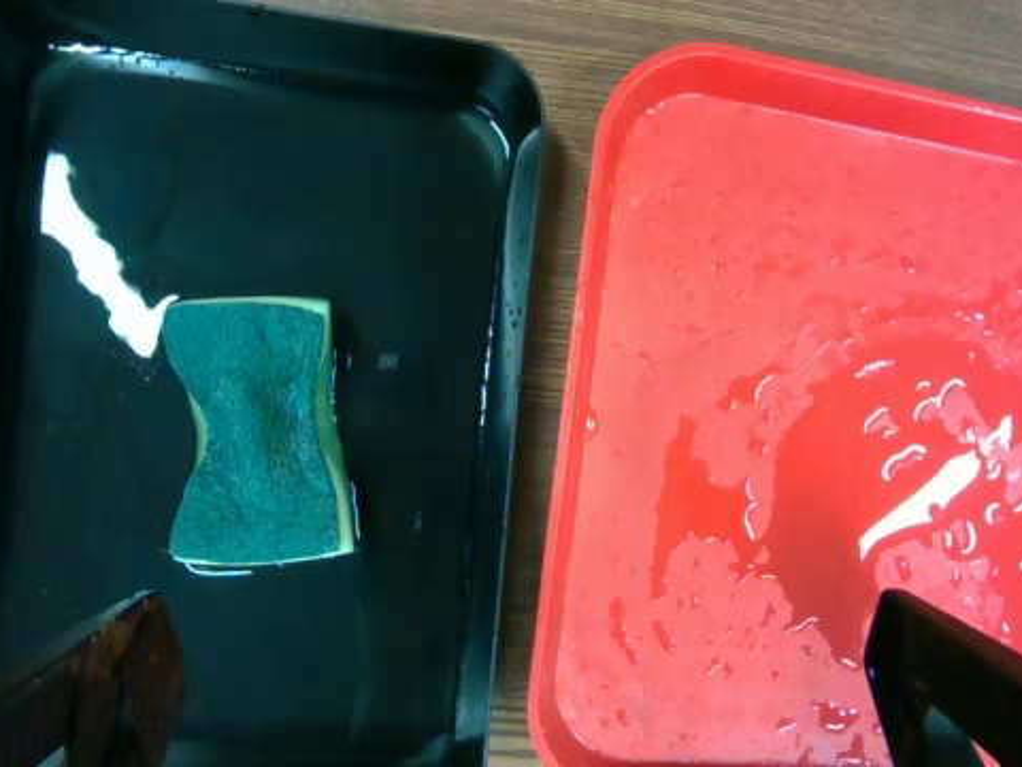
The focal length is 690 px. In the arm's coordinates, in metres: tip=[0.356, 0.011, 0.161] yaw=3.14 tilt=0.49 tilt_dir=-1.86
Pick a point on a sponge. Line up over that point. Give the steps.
Sponge: pixel (265, 510)
Spot straight below the gripper: (456, 479)
Error right in the image ~ -0.064 m
Error up in the image ~ -0.006 m
Image right, in the arm's axes = (cos(yaw), sin(yaw)) = (cos(3.14), sin(3.14)) = (-1.000, 0.002)
Image up, in the arm's axes = (-sin(yaw), cos(yaw)) = (-0.002, -1.000)
Move = error right * image right + error up * image up = -0.064 * (-1.000, 0.002) + (-0.006) * (-0.002, -1.000) = (0.064, 0.006) m
New position = tip + move = (0.356, 0.011) + (0.064, 0.006) = (0.420, 0.017) m
Distance to move = sqrt(0.064**2 + 0.006**2) = 0.064 m
Lined up to begin with (within 0.02 m)? 0.064 >= 0.02, so no
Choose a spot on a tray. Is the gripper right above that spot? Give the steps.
Tray: pixel (303, 150)
Spot straight below the gripper: (456, 479)
Error right in the image ~ -0.057 m
Error up in the image ~ 0.122 m
Image right, in the arm's axes = (cos(yaw), sin(yaw)) = (cos(3.14), sin(3.14)) = (-1.000, 0.002)
Image up, in the arm's axes = (-sin(yaw), cos(yaw)) = (-0.002, -1.000)
Move = error right * image right + error up * image up = -0.057 * (-1.000, 0.002) + 0.122 * (-0.002, -1.000) = (0.057, -0.122) m
New position = tip + move = (0.356, 0.011) + (0.057, -0.122) = (0.413, -0.111) m
Distance to move = sqrt(0.057**2 + (-0.122)**2) = 0.135 m
Lined up (within 0.02 m)? 0.135 >= 0.02, so no
